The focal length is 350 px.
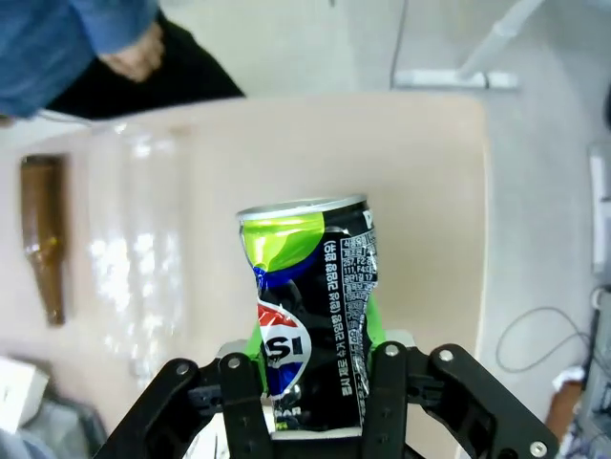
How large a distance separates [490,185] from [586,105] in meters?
1.262

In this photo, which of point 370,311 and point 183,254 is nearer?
point 370,311

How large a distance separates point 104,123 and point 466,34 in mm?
1207

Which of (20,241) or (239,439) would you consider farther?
(20,241)

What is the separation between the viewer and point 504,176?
1.041 metres

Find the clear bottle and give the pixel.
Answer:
(134,249)

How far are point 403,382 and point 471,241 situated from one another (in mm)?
223

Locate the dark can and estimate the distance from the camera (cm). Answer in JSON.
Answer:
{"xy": [310, 306], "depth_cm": 11.1}

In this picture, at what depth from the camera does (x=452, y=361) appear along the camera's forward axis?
0.096 metres

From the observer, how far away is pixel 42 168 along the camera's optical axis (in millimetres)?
283

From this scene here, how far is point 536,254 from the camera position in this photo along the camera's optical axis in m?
1.046

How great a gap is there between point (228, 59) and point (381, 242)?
109.0cm

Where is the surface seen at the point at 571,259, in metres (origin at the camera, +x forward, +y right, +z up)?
(1.023, 0.994, -0.086)

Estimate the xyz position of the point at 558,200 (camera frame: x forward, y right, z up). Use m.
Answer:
(1.016, 0.920, 0.131)

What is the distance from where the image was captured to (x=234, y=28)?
1.100m

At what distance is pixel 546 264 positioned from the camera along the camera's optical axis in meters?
1.041

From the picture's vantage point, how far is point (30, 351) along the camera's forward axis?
1.177ft

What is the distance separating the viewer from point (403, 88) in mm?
1029

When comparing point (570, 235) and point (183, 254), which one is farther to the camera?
point (570, 235)
